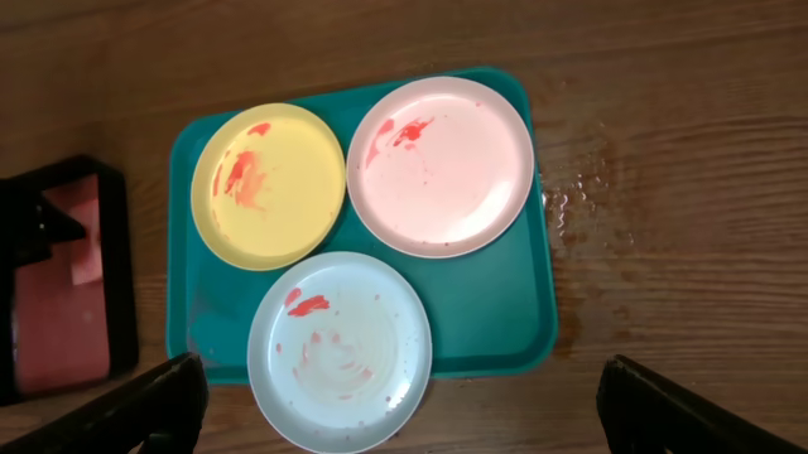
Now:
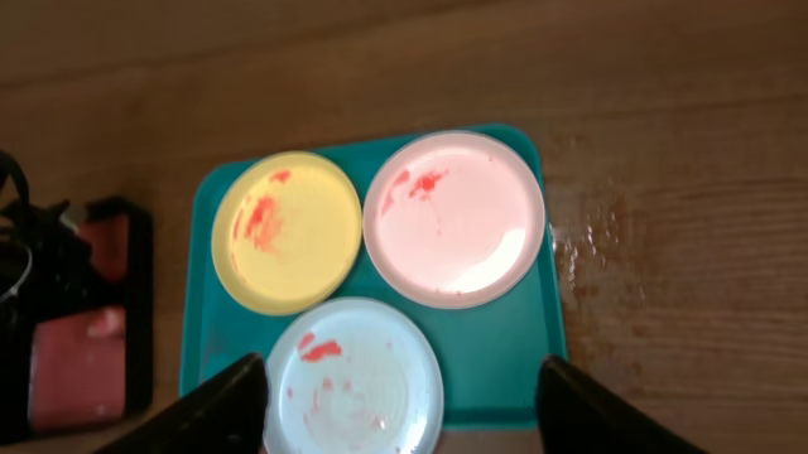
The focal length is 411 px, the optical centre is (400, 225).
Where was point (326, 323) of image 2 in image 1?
[312, 278]
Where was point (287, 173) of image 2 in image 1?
[266, 126]
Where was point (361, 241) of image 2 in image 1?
[345, 194]
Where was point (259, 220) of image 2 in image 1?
[239, 175]
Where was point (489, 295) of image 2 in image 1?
[477, 244]
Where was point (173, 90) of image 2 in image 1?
[140, 40]
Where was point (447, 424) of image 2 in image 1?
[436, 372]
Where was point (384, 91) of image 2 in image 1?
[365, 35]
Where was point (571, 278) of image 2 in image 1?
[560, 224]
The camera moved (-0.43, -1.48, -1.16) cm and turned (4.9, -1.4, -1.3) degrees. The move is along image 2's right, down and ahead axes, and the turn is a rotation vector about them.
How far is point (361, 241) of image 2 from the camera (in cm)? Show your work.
Same point in image 1: (345, 194)
Lens distortion: small
Corrected for the turn = (345, 194) rotated by (-4.9, 1.4, 1.3) degrees = (356, 228)
Shift in y = 228 − 241 = -13 px
Pixels from centre = 228 − 225 = 3 px
Depth = (focal length × move down − pixels from centre × move ahead) / shift = (411 × (-1.48) − 3 × (-1.16)) / (-13) = (-608.28 − (-3.48)) / (-13) = -604.8 / (-13) = 46.5 cm
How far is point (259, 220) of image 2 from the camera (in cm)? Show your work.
Same point in image 1: (239, 175)
Lens distortion: small
Corrected for the turn = (239, 175) rotated by (-4.9, 1.4, 1.3) degrees = (252, 207)
Shift in y = 207 − 220 = -13 px
Pixels from centre = 207 − 225 = -18 px
Depth = (focal length × move down − pixels from centre × move ahead) / shift = (411 × (-1.48) − (-18) × (-1.16)) / (-13) = (-608.28 − 20.88) / (-13) = -629.16 / (-13) = 48.4 cm
